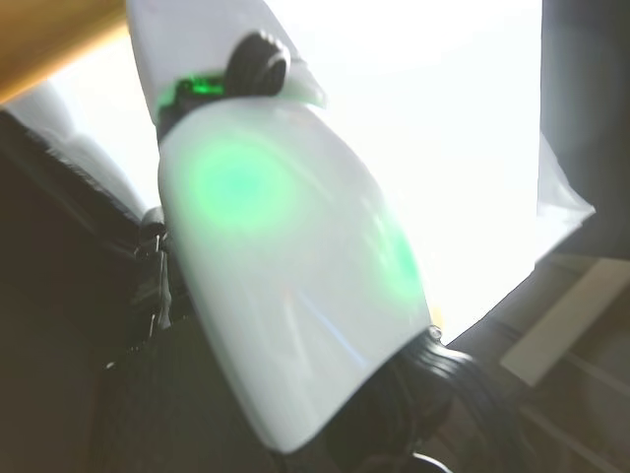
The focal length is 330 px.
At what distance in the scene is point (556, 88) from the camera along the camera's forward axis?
1.612 feet

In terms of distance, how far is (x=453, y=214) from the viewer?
516mm

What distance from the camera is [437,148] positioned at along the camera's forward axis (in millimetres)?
438

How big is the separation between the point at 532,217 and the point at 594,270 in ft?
6.167

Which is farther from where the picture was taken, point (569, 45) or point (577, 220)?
point (577, 220)

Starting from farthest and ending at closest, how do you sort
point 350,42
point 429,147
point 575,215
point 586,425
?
point 586,425 → point 575,215 → point 429,147 → point 350,42

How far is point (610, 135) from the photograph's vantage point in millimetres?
567

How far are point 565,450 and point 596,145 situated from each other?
1.948m

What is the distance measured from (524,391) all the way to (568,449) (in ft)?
1.198

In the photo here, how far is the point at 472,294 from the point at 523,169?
0.806ft

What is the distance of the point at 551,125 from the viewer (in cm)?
53.5

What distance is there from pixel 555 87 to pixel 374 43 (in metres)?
0.345

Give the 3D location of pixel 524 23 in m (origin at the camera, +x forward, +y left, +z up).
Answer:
(0.398, -0.249, 0.307)

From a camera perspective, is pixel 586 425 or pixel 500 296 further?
pixel 586 425

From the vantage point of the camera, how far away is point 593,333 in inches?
76.55

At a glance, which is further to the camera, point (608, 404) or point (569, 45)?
point (608, 404)

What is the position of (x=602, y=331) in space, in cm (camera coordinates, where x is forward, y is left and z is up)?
(193.8, -169.4, -40.5)

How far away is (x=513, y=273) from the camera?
0.679 m

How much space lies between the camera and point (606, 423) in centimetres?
177.6

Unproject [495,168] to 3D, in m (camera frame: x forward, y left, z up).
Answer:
(0.507, -0.266, 0.154)

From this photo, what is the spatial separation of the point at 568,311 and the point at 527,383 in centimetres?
51.1

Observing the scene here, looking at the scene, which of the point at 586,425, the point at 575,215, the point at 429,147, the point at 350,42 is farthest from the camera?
the point at 586,425

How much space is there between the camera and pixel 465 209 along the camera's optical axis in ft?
1.719
